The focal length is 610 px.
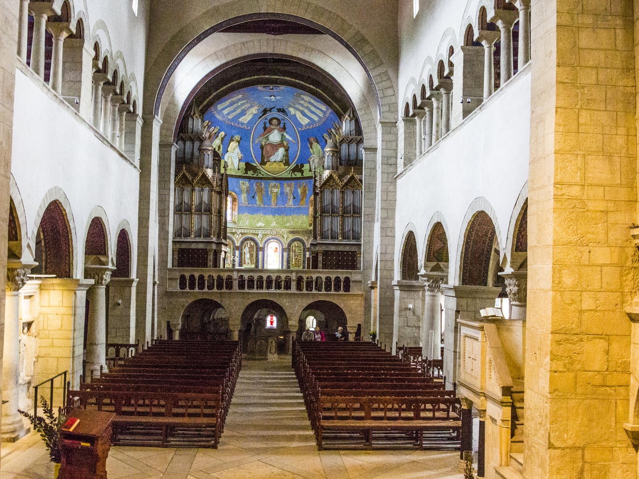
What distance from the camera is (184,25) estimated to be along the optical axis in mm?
21335

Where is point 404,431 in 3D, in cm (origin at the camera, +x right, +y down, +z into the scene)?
(158, 357, 1138)

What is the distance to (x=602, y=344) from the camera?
21.1 feet

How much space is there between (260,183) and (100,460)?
88.7 feet

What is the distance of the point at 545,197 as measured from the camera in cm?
660

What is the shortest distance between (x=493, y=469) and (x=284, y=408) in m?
7.71

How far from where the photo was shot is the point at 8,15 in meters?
7.33

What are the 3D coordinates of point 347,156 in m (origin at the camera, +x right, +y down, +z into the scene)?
(1.38, -4.11, 30.41)

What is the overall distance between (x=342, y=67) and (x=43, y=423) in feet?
69.2

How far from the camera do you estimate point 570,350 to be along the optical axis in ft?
21.0

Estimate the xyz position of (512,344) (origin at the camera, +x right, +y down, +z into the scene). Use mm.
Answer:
(2419, 1314, 7674)

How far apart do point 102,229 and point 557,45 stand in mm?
13435

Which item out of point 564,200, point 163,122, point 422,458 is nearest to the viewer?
point 564,200

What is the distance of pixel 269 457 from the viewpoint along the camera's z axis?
33.4 feet

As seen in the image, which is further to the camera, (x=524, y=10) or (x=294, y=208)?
(x=294, y=208)

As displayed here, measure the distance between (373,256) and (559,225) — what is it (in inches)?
790

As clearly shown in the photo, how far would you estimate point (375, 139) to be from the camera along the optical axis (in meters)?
26.3

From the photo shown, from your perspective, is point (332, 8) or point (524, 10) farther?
point (332, 8)

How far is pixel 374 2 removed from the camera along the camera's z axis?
2214 cm

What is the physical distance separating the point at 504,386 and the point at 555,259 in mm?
1732

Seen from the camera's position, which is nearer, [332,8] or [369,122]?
[332,8]

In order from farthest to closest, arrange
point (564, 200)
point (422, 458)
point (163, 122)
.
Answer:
point (163, 122)
point (422, 458)
point (564, 200)

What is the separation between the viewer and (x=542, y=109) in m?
6.77
